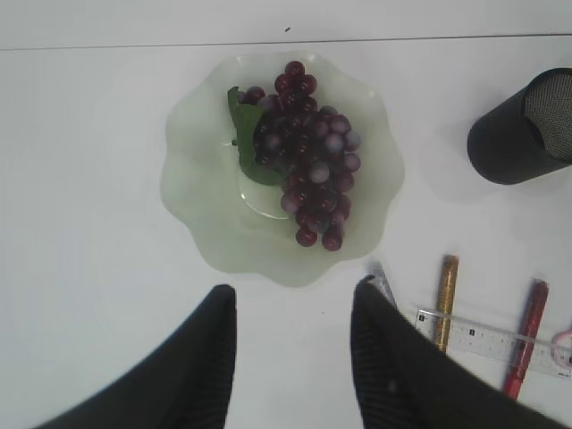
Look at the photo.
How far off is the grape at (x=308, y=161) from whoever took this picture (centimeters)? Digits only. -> 37.7
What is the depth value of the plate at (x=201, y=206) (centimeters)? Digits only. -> 40.9
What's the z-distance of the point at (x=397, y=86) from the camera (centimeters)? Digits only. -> 46.9
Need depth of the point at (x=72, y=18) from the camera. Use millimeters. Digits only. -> 466
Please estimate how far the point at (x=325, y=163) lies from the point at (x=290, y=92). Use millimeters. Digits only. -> 72
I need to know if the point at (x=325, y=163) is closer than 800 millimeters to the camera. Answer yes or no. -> yes
